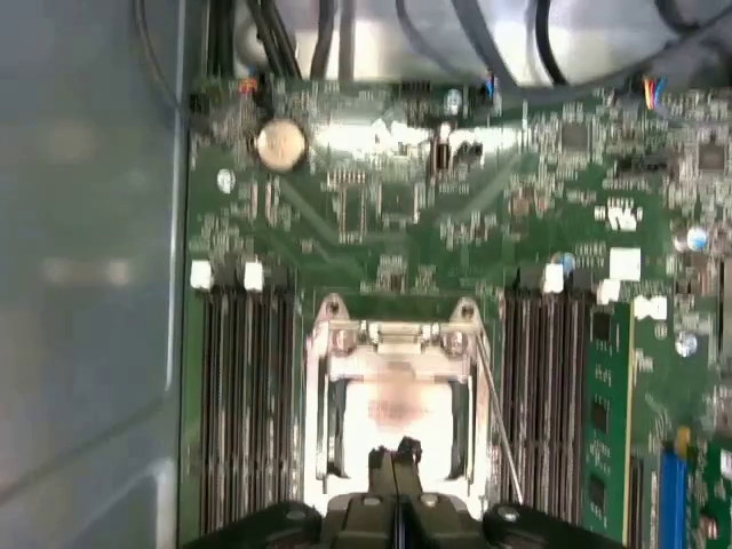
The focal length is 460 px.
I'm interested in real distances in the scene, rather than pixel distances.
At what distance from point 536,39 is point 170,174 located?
16.8 cm

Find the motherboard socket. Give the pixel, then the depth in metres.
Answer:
(332, 395), 0.185 metres

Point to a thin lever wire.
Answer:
(498, 411)

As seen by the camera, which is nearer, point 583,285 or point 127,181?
point 127,181

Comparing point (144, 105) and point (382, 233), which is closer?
point (144, 105)

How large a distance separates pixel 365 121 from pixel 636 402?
16.5 centimetres

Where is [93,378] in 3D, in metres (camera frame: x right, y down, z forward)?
(-0.080, 0.029, 0.132)

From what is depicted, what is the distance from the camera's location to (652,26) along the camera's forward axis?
0.669 ft

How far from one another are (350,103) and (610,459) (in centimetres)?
17.3

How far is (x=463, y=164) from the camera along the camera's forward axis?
0.19m

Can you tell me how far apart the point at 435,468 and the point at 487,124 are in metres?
0.14

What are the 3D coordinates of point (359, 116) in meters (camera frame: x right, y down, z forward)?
(-0.002, -0.069, 0.191)

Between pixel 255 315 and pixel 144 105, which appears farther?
pixel 255 315

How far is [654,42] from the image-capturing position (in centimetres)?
20.4

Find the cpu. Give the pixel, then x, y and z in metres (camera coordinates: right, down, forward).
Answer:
(395, 402), at (0.012, 0.049, 0.183)

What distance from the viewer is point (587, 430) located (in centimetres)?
18.2

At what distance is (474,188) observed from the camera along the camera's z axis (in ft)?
0.62

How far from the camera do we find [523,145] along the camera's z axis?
0.19 metres

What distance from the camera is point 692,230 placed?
7.46 inches

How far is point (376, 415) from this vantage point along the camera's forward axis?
0.597ft
